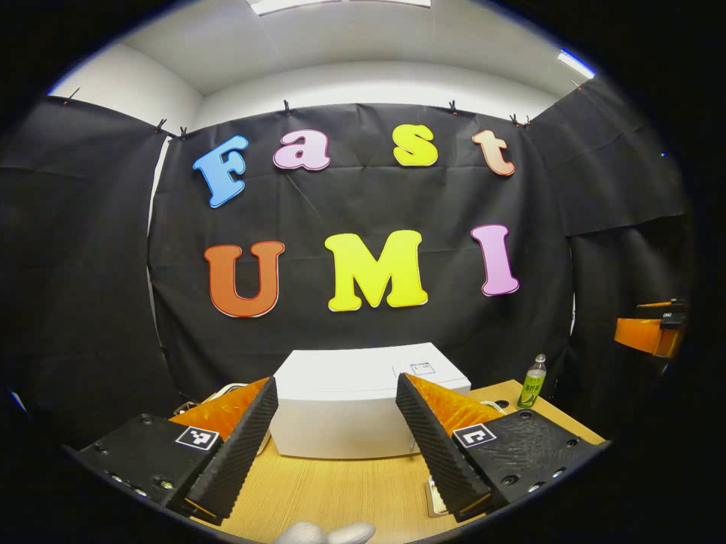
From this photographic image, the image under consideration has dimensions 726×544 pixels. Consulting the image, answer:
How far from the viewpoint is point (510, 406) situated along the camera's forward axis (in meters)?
0.50

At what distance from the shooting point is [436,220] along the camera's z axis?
2.649 feet

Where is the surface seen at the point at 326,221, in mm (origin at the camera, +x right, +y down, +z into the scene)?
(-120, -191, 782)

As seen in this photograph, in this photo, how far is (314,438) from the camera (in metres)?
0.35

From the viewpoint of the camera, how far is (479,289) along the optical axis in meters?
0.77

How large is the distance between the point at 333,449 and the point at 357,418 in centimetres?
12.9

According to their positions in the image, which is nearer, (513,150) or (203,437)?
(203,437)

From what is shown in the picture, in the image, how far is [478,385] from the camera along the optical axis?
0.75 m

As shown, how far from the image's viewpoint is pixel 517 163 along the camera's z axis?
0.82 meters

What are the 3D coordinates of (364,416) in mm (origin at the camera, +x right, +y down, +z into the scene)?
(10, 285, 350)

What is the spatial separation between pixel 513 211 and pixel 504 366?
67.5 centimetres

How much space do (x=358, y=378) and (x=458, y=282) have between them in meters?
0.52

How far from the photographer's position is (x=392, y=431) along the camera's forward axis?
1.172 feet

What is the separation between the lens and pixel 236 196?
2.455 ft

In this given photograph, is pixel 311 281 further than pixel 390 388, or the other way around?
pixel 311 281

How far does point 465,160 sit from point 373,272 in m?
0.65

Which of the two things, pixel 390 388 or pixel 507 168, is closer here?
pixel 390 388
